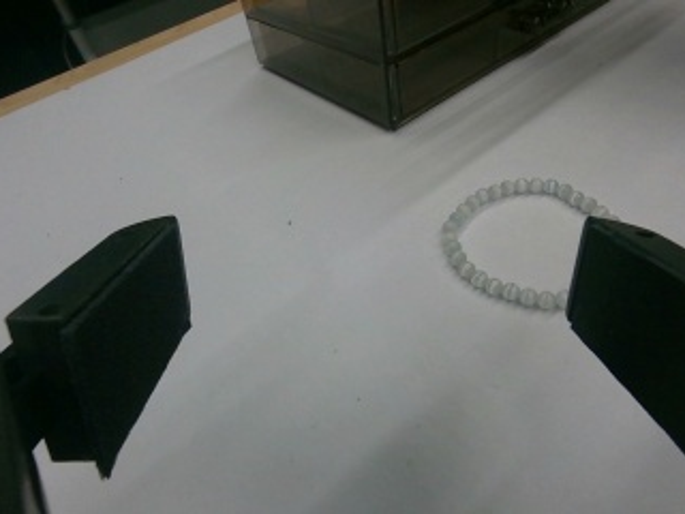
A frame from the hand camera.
What's the extra depth of pixel (x=123, y=168) beyond pixel (x=478, y=378)? Answer: About 11.6 cm.
How far is pixel (x=193, y=395) from me, looking through this camera? Answer: It's 15.2 cm away.
Compute the depth of the drawer box near (x=407, y=54) in camera coordinates. Answer: 21.7 cm.
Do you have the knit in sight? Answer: No.
